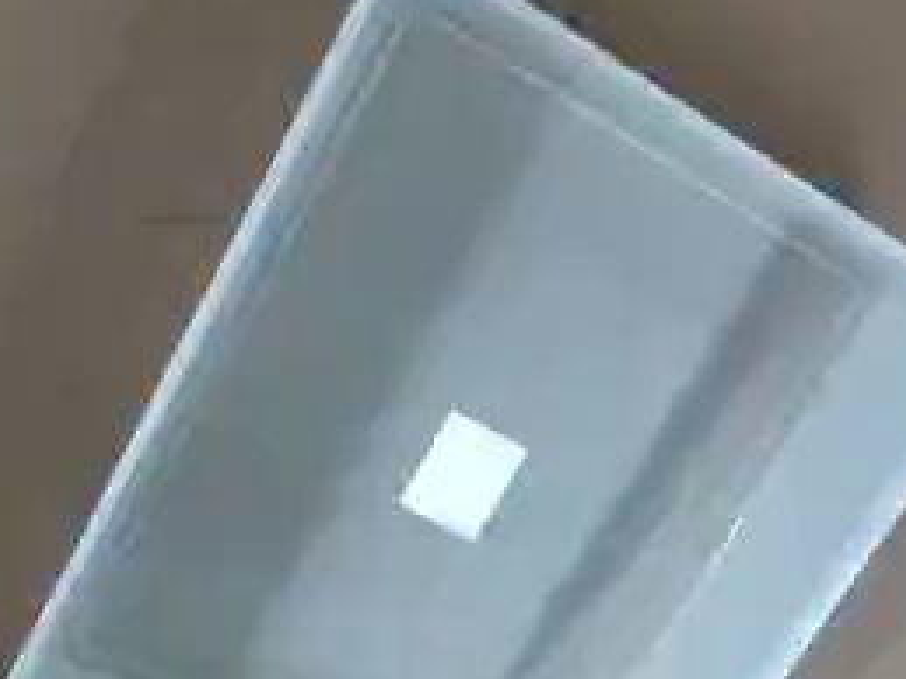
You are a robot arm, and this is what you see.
Question: How far is the white label from me, looking through this camera? Answer in a sentence.
Answer: It's 555 mm away.

Question: Ignore everything else; how wide is the white label? Tell me briefly.
Answer: Somewhere near 36 mm.

